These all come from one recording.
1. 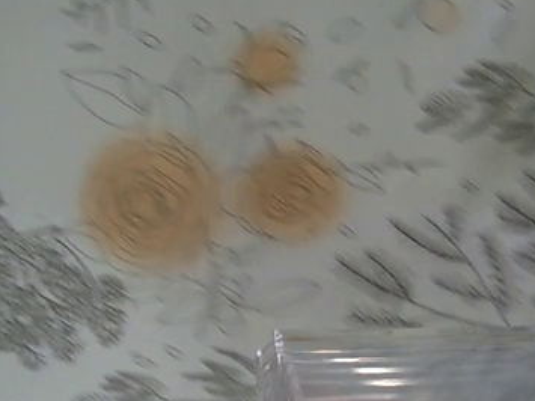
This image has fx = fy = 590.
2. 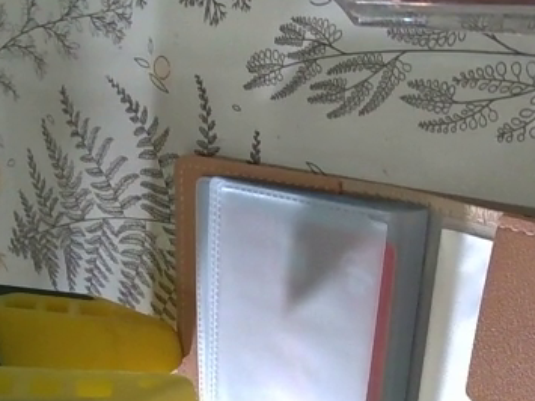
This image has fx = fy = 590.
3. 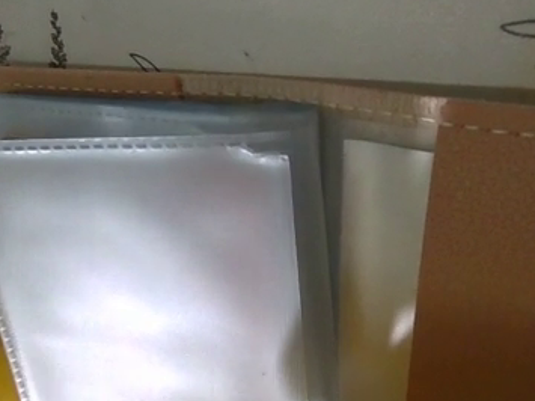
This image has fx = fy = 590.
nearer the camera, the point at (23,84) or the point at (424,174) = the point at (424,174)
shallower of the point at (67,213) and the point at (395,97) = the point at (395,97)
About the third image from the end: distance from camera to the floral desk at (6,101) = 0.174 metres
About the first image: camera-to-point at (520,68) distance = 0.166 metres
